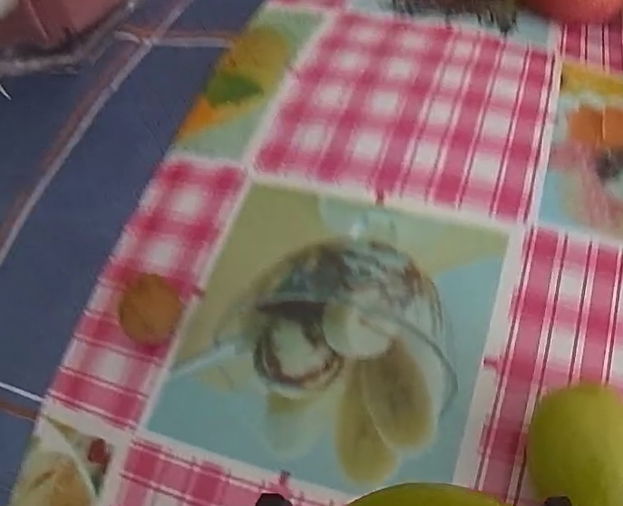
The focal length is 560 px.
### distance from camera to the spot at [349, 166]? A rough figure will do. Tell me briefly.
Estimated at 24 cm.

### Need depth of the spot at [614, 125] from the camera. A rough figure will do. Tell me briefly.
It's about 23 cm away.

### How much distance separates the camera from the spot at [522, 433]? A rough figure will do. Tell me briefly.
The spot at [522, 433] sits about 17 cm away.

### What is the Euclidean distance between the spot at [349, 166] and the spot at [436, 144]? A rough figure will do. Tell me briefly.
They're about 4 cm apart.

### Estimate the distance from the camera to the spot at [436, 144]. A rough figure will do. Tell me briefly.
The spot at [436, 144] sits about 24 cm away.

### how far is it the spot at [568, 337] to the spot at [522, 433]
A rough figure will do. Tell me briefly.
It's about 4 cm.

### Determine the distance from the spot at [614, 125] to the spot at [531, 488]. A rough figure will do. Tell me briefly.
Estimated: 17 cm.

